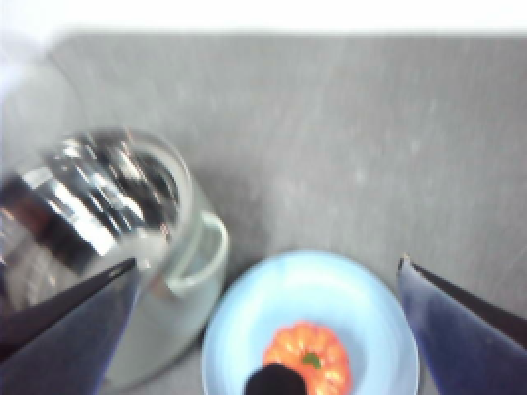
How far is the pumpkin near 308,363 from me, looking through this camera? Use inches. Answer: 12.0 in
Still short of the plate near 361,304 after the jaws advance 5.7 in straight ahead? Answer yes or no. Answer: yes
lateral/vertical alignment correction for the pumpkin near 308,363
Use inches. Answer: 1.2 in to the right, then 6.5 in down
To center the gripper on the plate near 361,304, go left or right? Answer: right
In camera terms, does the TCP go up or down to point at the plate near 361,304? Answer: down
